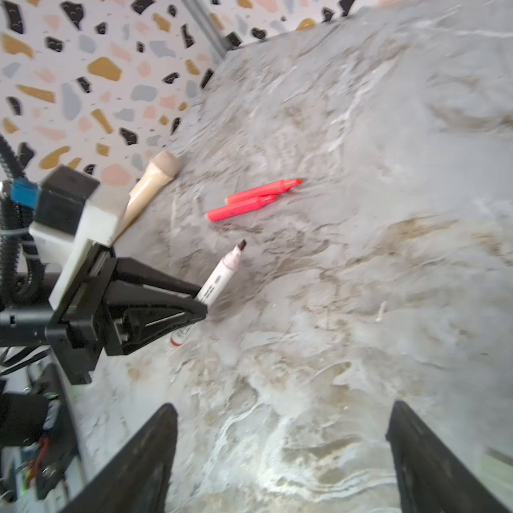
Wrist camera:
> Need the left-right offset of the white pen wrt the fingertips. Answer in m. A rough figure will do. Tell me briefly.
About 0.07 meters left, I think.
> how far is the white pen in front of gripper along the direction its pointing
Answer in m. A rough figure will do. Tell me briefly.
Around 0.15 meters to go.
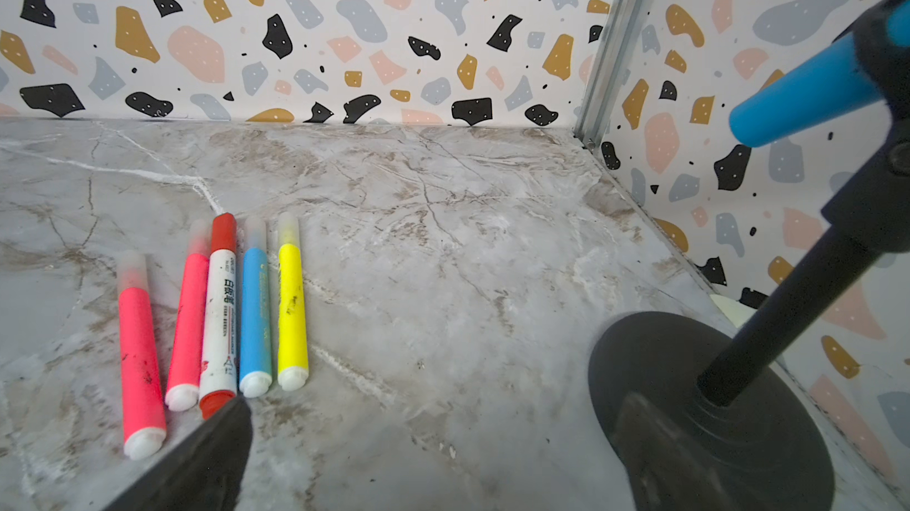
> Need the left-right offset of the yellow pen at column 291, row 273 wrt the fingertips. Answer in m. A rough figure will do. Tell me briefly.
About 0.10 meters left, I think.
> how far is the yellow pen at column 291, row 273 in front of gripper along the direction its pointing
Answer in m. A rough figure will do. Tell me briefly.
Around 0.14 meters to go.
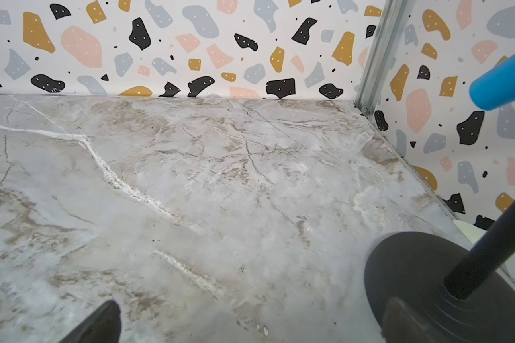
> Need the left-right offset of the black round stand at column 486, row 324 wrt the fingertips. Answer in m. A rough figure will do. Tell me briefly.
About 0.16 meters right, I think.
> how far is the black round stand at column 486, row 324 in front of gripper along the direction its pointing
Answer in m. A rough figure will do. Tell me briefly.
Around 0.06 meters to go.
